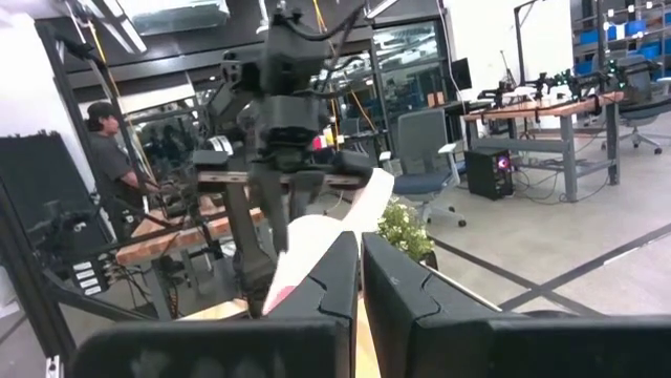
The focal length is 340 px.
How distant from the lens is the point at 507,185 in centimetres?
345.4

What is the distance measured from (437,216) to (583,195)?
1300 millimetres

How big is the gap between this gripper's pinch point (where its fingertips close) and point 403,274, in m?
0.034

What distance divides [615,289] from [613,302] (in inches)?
5.56

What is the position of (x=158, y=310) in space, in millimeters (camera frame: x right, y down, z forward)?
(-853, 604, 1652)

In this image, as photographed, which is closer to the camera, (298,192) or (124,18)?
(298,192)

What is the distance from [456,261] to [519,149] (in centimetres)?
157.3

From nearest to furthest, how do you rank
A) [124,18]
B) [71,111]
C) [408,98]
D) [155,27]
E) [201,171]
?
[201,171] → [71,111] → [124,18] → [155,27] → [408,98]

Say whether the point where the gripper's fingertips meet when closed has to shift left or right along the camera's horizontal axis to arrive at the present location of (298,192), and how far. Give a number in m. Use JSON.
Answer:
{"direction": "left", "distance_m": 0.047}

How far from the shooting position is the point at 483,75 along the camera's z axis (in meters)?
4.029

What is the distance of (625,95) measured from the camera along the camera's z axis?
3078 mm

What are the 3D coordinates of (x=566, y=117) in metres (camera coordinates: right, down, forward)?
(2.037, -0.603, 2.962)

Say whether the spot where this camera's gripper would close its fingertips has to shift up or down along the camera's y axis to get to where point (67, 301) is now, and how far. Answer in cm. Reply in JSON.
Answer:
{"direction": "down", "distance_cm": 19.0}

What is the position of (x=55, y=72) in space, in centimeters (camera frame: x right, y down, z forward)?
(-125.9, -50.9, 152.5)

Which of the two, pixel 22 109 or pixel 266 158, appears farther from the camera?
pixel 22 109

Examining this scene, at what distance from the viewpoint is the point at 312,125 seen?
327 mm

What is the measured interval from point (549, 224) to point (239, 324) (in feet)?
10.628

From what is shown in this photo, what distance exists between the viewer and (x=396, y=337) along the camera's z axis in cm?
6.9

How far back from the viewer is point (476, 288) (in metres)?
2.153

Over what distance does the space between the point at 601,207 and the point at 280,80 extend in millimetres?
3374

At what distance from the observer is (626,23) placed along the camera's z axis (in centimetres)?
507.6

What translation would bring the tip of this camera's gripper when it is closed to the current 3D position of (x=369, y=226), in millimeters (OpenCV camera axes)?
(27, 24, 256)

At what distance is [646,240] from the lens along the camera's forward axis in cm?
223.5

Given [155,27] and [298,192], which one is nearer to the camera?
[298,192]

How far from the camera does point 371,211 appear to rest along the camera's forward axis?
37.2cm

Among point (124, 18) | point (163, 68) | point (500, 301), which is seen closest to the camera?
point (500, 301)

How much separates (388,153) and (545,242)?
1553 mm
